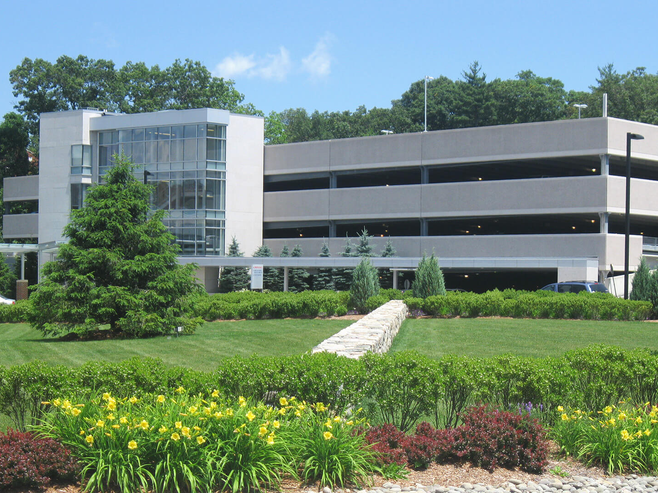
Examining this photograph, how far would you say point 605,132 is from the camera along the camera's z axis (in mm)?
38423

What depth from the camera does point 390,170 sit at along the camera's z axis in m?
46.7

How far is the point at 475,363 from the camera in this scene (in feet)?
28.4

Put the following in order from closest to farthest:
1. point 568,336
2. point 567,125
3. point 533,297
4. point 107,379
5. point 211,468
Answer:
1. point 211,468
2. point 107,379
3. point 568,336
4. point 533,297
5. point 567,125

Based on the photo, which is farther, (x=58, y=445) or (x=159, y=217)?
(x=159, y=217)

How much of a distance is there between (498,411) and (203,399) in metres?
3.22

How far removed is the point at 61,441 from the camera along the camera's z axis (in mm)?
6770

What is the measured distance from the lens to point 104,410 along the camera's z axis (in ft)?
22.9

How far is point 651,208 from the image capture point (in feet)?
129

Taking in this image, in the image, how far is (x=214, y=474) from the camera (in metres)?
6.19

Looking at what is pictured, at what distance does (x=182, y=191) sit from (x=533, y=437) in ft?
132

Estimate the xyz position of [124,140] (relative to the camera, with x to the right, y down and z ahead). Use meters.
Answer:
(-13.32, -6.92, 46.76)

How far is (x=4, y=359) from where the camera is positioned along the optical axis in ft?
51.1

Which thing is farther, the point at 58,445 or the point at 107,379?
the point at 107,379

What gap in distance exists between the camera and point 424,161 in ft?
145

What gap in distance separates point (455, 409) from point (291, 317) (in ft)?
61.8

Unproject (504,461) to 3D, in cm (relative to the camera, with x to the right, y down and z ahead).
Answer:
(182, 223, 723)

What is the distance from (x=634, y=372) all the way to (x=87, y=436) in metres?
6.58

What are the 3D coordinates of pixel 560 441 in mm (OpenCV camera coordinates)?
(2554, 2151, 7680)

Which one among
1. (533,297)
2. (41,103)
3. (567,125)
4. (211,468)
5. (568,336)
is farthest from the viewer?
(41,103)

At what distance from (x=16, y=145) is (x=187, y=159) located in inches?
1303

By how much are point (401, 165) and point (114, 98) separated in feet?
124
